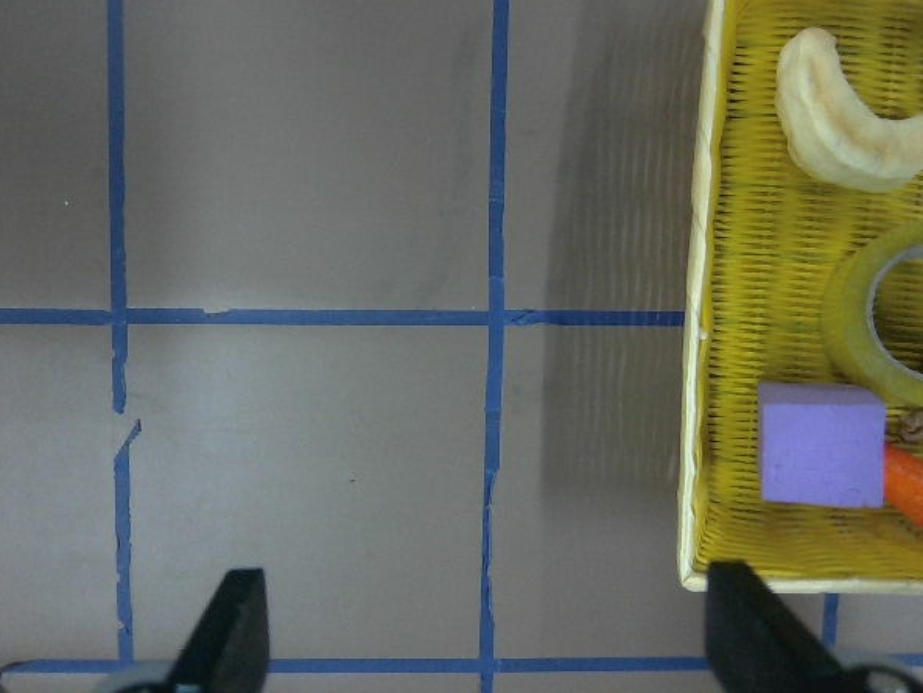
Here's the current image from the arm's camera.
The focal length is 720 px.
Robot, how far forward along the approach axis is the tape at x=855, y=349 from your fingertips? In cm, please. Number only.
26
sideways offset the tape at x=855, y=349 vs gripper
In cm, please. Number only. Positive means right.
+23
In the robot's wrist image, does the tool tip move up or down to aim at the tape at x=855, y=349?
up
